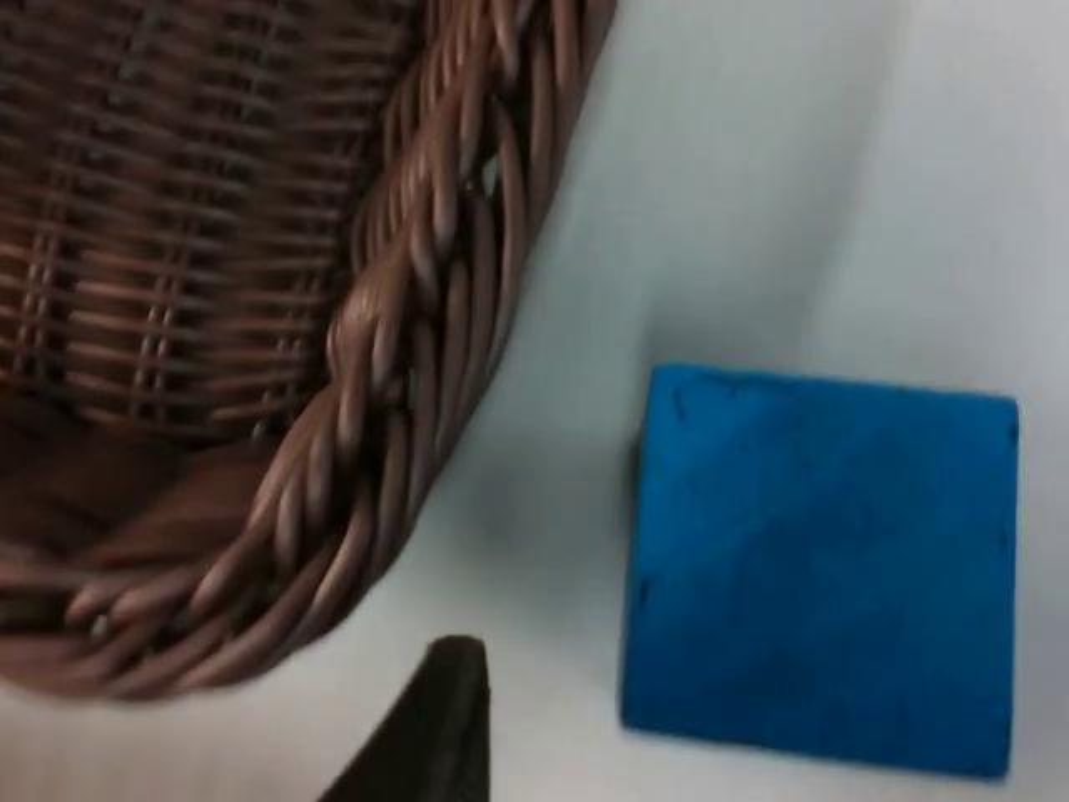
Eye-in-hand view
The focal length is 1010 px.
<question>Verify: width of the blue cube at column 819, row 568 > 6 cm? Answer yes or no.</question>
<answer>no</answer>
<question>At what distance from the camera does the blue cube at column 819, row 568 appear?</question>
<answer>approx. 133 mm</answer>
